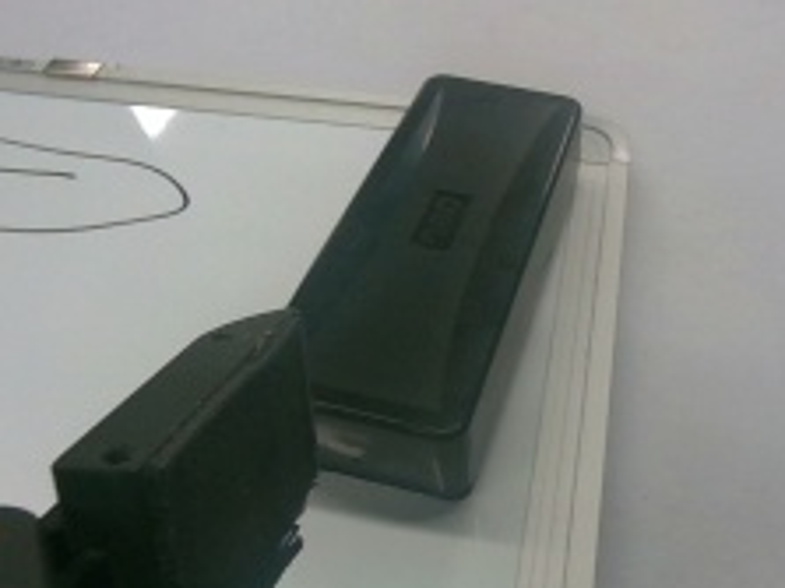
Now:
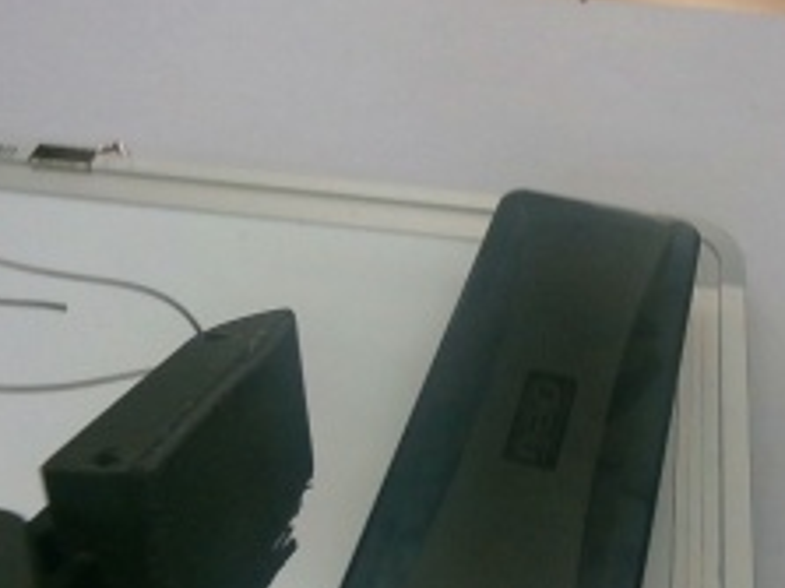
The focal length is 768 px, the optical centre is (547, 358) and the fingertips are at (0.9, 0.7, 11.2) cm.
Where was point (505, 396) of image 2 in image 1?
[416, 204]
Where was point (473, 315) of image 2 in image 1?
[396, 155]
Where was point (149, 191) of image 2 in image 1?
[144, 94]
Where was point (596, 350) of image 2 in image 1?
[490, 178]
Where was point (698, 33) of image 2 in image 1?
out of view
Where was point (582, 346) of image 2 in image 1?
[479, 175]
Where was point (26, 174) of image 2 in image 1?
[42, 81]
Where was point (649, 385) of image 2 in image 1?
[528, 199]
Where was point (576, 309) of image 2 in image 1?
[477, 152]
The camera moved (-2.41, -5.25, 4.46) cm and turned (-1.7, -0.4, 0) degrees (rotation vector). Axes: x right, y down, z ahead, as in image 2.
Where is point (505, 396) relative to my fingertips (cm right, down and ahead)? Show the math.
In image 1: (416, 204)
Lens distortion: small
With the camera's turn undone = (416, 204) rotated by (1.7, 0.4, 0) degrees = (421, 180)
Shift in y = 180 - 396 = -216 px
Pixels from centre = 180 - 358 = -178 px
Depth = (focal length * move down - pixels from centre * move ahead) / shift = (768 * (-5.25) - (-178) * 4.46) / (-216) = (-4032 - (-793.88)) / (-216) = -3238.12 / (-216) = 15.0 cm
Right of the camera = (x - centre x) * depth / focal length = (505 - 547) * 15.0 / 768 = -0.8 cm
Down from the camera = (y - centre y) * depth / focal length = (396 - 358) * 15.0 / 768 = 0.7 cm
From the fingertips = (right, down, depth) - fingertips = (-0.8, 0.7, 15.0) - (0.9, 0.7, 11.2) = (-1.7, 0.0, 3.8) cm
Between the fingers? no
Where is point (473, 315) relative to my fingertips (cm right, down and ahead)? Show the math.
In image 1: (396, 155)
Lens distortion: small
With the camera's turn undone = (396, 155) rotated by (1.7, 0.4, 0) degrees = (400, 131)
Shift in y = 131 - 315 = -184 px
Pixels from centre = 131 - 358 = -227 px
Depth = (focal length * move down - pixels from centre * move ahead) / shift = (768 * (-5.25) - (-227) * 4.46) / (-184) = (-4032 - (-1012.42)) / (-184) = -3019.58 / (-184) = 16.4 cm
Right of the camera = (x - centre x) * depth / focal length = (473 - 547) * 16.4 / 768 = -1.6 cm
Down from the camera = (y - centre y) * depth / focal length = (315 - 358) * 16.4 / 768 = -0.9 cm
From the fingertips = (right, down, depth) - fingertips = (-1.6, -0.9, 16.4) - (0.9, 0.7, 11.2) = (-2.5, -1.6, 5.2) cm
Between the fingers? no
